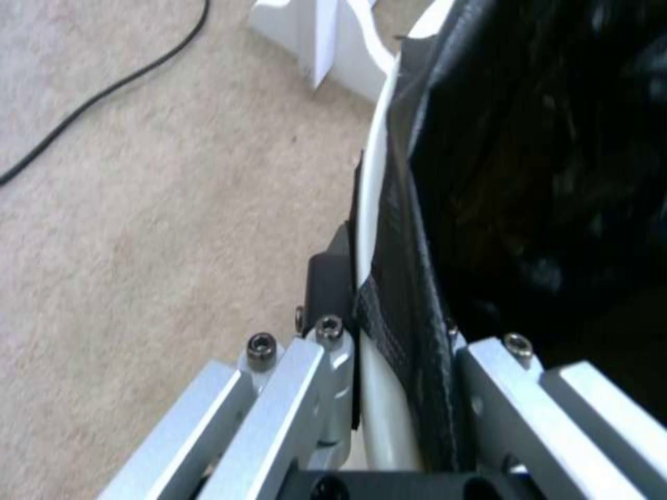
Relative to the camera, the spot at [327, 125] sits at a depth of 0.47 m.
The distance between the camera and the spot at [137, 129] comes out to 0.45 m.
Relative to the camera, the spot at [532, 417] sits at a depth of 0.07 m.
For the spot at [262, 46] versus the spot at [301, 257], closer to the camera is the spot at [301, 257].
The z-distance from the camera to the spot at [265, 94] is 0.49 m.
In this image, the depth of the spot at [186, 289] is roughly 0.37 m.
